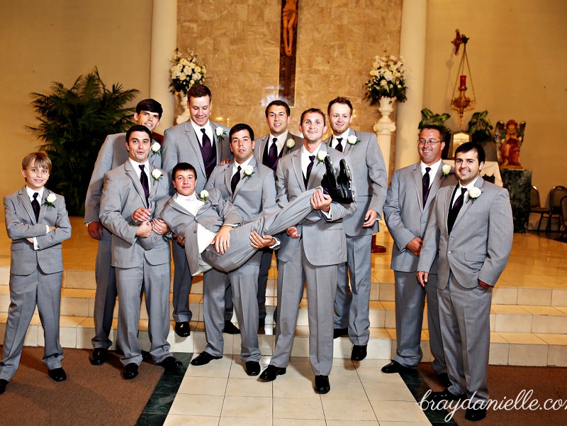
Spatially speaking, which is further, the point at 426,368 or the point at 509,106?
the point at 509,106

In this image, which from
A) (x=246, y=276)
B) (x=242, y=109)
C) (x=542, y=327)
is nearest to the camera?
(x=246, y=276)

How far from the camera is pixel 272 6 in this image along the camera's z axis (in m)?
9.80

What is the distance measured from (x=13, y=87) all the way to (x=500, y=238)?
381 inches

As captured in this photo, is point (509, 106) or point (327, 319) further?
point (509, 106)

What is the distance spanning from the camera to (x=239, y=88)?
9.77m

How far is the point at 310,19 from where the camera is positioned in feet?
32.3

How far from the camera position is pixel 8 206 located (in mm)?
3634

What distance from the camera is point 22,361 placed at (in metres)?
4.08

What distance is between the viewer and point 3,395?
137 inches

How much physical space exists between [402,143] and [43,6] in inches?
281

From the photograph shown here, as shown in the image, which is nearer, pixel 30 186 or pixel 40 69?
pixel 30 186

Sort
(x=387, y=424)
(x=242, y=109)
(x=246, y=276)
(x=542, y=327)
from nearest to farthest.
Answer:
(x=387, y=424)
(x=246, y=276)
(x=542, y=327)
(x=242, y=109)

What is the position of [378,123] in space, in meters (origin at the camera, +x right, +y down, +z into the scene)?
(1.59, -1.48, 9.25)

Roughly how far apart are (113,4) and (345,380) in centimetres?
893

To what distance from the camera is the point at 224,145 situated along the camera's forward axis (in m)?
4.43

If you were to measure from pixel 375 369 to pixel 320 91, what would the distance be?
652cm

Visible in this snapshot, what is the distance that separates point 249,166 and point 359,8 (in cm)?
697

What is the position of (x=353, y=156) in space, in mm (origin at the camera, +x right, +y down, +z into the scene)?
(525, -424, 4170)

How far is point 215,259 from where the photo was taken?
3.83 meters

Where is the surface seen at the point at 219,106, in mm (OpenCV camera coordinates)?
(-1142, -1885, 9795)

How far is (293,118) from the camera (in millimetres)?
9843

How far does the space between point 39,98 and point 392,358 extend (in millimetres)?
8556
